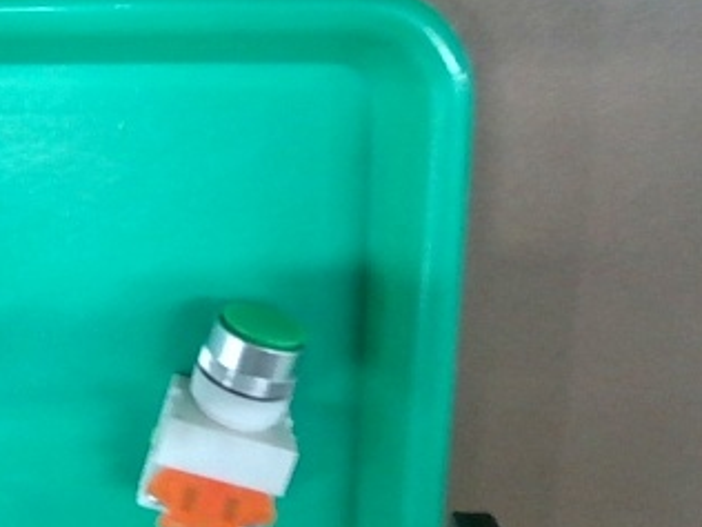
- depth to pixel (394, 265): 24 cm
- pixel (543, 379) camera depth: 28 cm
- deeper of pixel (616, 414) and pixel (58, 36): pixel (616, 414)
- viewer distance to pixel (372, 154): 24 cm
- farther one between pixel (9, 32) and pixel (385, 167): pixel (385, 167)
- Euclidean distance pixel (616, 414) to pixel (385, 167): 11 cm
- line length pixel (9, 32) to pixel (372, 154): 10 cm
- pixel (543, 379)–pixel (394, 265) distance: 7 cm
